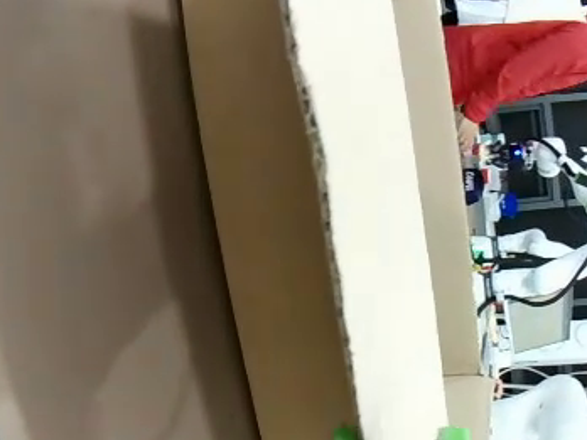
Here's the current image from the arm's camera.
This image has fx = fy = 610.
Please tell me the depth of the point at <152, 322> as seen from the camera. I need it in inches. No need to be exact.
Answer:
9 inches from the camera.
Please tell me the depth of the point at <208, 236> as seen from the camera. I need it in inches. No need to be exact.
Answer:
11 inches from the camera.
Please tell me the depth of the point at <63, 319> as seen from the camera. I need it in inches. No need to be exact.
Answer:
7 inches from the camera.
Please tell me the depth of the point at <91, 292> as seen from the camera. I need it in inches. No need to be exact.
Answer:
8 inches from the camera.
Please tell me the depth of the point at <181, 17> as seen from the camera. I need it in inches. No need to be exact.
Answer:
11 inches from the camera.
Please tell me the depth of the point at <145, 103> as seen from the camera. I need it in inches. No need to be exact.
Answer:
10 inches from the camera.
